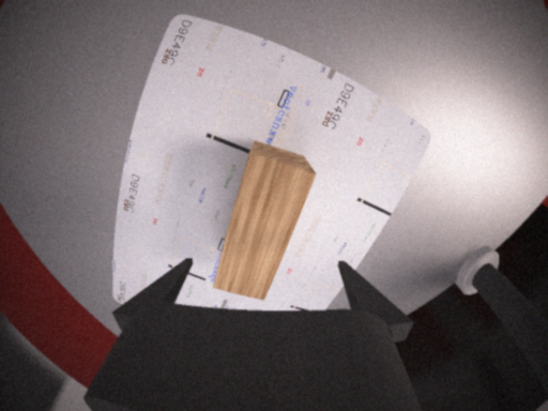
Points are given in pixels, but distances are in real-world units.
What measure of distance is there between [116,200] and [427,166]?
1.211 ft

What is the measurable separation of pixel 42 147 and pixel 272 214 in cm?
32.2

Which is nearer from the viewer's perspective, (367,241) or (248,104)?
(248,104)

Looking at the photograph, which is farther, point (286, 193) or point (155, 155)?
point (155, 155)

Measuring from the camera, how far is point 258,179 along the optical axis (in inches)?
6.99

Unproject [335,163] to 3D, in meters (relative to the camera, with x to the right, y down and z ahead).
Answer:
(0.063, -0.043, 0.242)

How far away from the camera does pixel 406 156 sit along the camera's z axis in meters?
0.24

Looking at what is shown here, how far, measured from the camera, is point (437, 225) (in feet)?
0.91

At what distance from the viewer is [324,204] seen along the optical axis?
26.0cm

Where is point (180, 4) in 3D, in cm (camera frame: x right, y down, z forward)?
(-9.2, -19.8, 17.3)

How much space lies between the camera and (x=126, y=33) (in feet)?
0.59

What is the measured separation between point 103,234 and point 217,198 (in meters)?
0.17

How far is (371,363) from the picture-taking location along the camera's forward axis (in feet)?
0.21

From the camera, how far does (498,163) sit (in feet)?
0.80

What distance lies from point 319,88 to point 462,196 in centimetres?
23.6

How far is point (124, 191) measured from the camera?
247 mm

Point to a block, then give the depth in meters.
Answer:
(262, 219), 0.190 meters
